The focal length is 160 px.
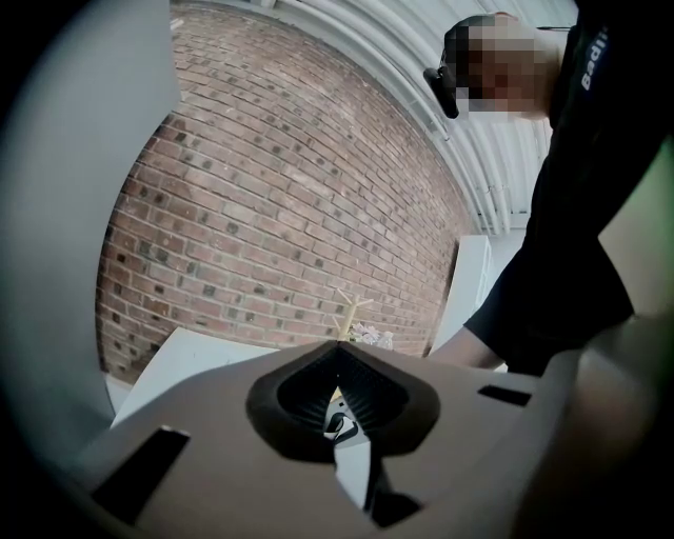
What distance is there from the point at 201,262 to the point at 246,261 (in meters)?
0.161

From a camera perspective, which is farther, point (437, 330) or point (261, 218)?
point (437, 330)

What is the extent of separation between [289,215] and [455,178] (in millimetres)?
1884

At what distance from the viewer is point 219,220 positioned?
470 mm

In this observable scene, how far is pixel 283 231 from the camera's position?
1.945 feet

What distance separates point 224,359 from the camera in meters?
0.401

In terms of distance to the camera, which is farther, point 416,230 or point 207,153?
point 416,230

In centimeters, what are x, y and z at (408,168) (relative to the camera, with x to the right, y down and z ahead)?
(48.5, -66.9, 94.9)

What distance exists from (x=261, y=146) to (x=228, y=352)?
77.1 cm

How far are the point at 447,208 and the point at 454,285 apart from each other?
731mm

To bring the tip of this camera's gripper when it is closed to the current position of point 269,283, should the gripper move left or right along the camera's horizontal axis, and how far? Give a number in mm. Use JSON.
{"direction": "left", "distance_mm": 272}

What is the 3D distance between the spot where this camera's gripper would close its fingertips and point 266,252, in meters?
0.544

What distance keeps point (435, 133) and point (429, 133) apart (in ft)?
0.193

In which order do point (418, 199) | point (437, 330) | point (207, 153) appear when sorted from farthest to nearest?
point (437, 330)
point (418, 199)
point (207, 153)

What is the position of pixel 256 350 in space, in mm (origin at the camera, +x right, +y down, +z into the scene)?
(-316, 329, 538)

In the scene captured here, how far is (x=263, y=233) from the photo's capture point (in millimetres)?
554

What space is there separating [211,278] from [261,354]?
1.100ft

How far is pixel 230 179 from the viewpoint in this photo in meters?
0.468

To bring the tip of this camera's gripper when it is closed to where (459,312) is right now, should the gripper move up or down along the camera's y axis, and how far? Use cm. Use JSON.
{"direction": "down", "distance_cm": 35.8}

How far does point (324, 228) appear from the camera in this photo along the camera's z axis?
2.234 feet

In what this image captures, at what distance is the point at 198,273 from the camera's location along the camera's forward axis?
1.469 feet

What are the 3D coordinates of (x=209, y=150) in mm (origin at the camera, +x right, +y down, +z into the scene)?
(-469, -423, 408)

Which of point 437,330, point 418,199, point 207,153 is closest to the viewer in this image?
point 207,153

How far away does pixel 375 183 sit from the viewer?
2.646 feet

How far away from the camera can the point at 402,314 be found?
3.432 feet

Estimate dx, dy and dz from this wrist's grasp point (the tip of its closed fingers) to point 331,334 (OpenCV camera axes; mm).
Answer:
(-40, 286, 640)
